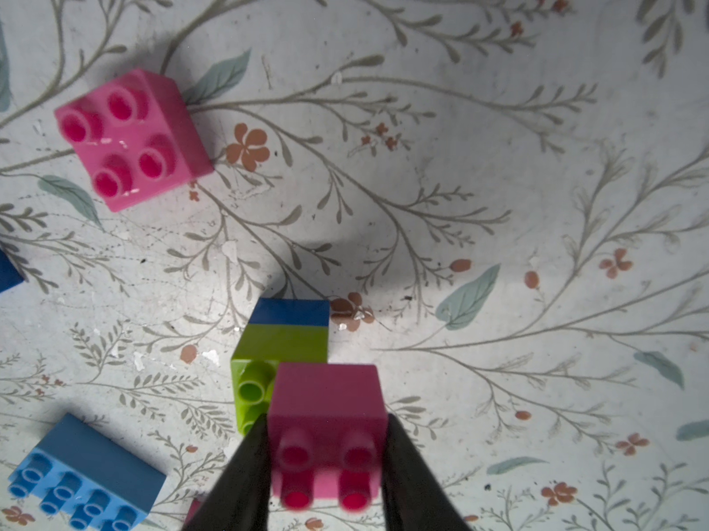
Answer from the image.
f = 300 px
Operator: From where this photo was taken, how far away is the pink brick seen at 326,395 in centimetres?
Robot: 8.4 cm
Operator: Along the viewing direction, how far away is the spot at 403,314 in centimetres?
Robot: 13.5 cm
Operator: For this image, determine the depth of the spot at 348,337. Measure in centimetres.
Robot: 13.8 cm
Operator: Looking at this photo, what's the depth of the spot at 658,444 in centimetres?
Robot: 17.1 cm
Operator: the depth at the spot at 184,214 in centimetres?
Robot: 11.3 cm
Operator: Give me the range from the camera to the spot at 220,160. Measure in centimetres.
Robot: 10.7 cm
